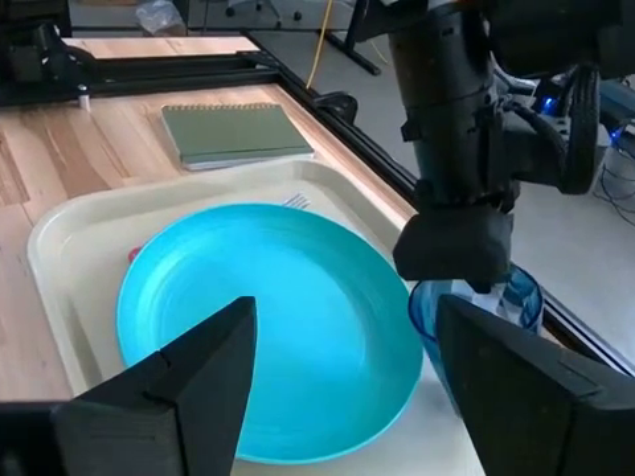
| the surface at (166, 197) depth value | 45 centimeters. |
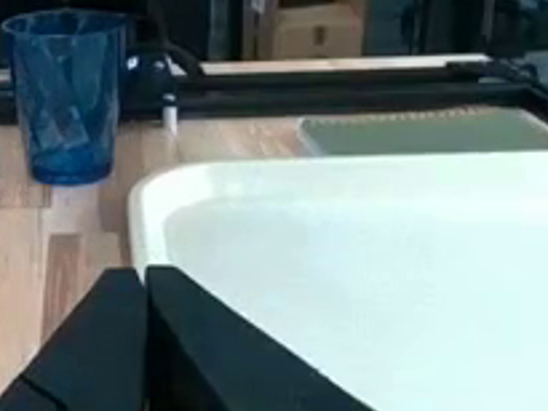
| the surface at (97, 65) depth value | 58 centimeters. |
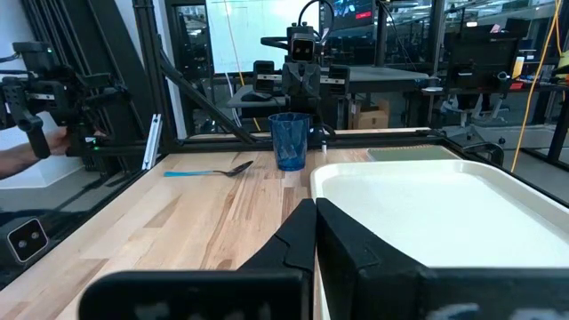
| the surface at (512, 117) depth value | 340 centimeters. |
